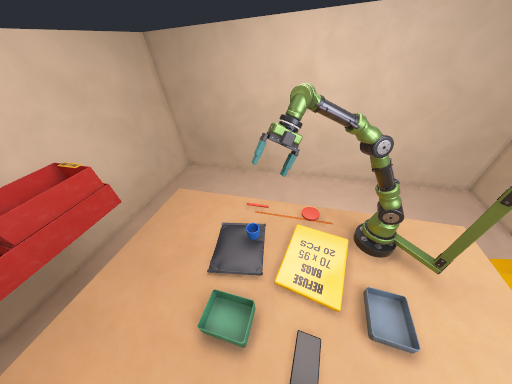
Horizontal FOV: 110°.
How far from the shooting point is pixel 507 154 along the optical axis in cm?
175.5

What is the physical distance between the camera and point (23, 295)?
1.372 meters

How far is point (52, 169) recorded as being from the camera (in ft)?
3.747

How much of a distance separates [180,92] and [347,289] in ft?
8.821

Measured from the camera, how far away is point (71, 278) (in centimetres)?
162.8

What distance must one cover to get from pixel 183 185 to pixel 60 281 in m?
1.511

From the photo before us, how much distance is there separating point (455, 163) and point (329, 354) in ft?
8.379

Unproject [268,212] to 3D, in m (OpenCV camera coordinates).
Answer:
(0.075, 0.123, 1.089)

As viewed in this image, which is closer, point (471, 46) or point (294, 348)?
point (294, 348)

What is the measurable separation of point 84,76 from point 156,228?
1603 millimetres

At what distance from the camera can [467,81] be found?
1.571 meters

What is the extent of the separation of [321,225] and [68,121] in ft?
6.984

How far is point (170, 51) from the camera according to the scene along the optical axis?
2.067 meters

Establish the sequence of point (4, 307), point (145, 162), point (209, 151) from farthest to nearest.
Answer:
point (209, 151), point (145, 162), point (4, 307)

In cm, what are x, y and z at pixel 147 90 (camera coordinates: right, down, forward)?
(-130.3, -121.9, 217.1)

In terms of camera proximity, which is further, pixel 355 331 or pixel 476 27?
pixel 476 27

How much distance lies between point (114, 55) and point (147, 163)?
1108mm

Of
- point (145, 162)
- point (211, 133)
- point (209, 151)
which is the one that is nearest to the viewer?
point (145, 162)

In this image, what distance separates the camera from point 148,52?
6.970ft

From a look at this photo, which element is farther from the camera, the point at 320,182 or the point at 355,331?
the point at 320,182

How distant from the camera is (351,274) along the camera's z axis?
30.41 inches

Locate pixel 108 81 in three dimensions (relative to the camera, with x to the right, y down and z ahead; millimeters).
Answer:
(-1432, -1073, 1755)

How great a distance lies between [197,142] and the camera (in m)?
2.763
